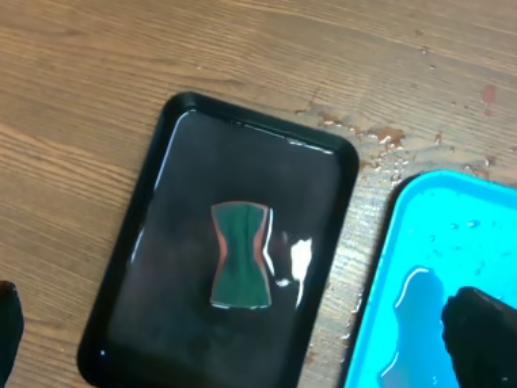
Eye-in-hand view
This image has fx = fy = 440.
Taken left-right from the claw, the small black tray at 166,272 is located 0.065 m left.
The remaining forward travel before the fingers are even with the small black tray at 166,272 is 0.254 m.
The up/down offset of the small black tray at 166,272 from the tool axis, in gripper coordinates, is 0.216 m down.
